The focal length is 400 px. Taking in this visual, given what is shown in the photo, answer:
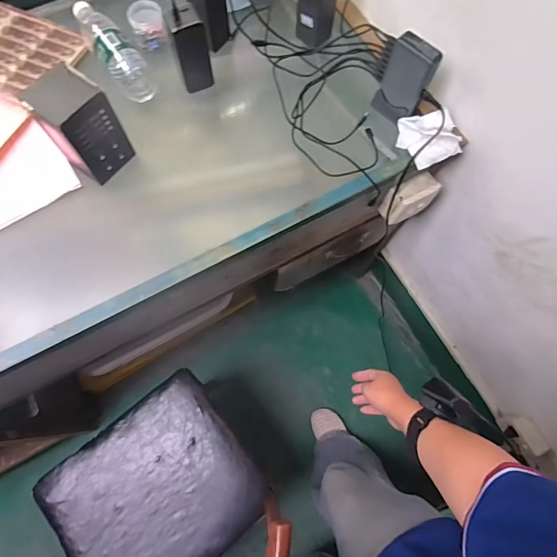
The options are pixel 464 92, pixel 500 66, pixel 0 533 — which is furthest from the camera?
pixel 0 533

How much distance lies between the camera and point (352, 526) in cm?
61.7

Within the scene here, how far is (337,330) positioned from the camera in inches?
52.50

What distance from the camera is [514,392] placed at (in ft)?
3.11

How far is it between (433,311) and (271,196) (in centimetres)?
56.2

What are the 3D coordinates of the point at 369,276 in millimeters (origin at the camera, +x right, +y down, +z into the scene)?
(314, -8, 1373)

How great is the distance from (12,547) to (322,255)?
1212mm

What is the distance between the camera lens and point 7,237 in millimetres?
662

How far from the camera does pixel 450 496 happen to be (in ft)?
1.35

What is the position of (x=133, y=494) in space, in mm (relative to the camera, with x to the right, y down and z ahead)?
(-297, 440, 817)

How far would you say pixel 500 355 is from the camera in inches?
36.63

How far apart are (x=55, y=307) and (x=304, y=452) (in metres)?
0.83

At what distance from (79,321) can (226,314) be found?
0.67 meters

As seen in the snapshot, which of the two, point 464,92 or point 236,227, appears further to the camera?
point 236,227

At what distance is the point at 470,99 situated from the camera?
0.66m

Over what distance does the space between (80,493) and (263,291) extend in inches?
27.73

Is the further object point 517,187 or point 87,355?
point 87,355

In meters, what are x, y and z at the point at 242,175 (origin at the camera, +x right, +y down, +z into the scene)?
(-0.076, -0.216, 0.825)

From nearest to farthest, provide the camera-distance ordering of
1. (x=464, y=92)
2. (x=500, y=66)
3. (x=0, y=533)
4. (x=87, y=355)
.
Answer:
(x=500, y=66), (x=464, y=92), (x=87, y=355), (x=0, y=533)

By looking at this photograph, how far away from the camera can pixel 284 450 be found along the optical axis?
3.955 ft

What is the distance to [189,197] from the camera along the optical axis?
81.2cm

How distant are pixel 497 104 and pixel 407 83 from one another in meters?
0.14

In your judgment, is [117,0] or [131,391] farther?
[131,391]
